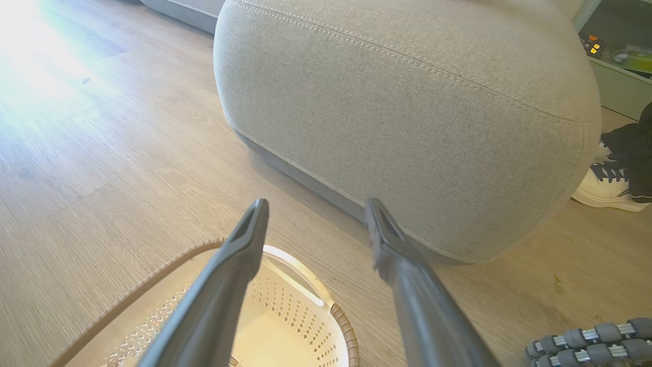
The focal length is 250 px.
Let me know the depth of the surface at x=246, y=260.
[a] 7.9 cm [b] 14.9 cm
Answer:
[a] 7.9 cm
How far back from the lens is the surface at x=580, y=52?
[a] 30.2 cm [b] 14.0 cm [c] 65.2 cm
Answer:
[a] 30.2 cm
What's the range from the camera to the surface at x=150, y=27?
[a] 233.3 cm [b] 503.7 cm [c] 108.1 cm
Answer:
[c] 108.1 cm
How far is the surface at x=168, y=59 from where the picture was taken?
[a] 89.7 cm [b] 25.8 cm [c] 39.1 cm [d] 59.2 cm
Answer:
[a] 89.7 cm
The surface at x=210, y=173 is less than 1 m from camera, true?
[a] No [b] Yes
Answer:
[b] Yes
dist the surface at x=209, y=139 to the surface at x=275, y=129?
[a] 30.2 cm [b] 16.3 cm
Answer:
[a] 30.2 cm
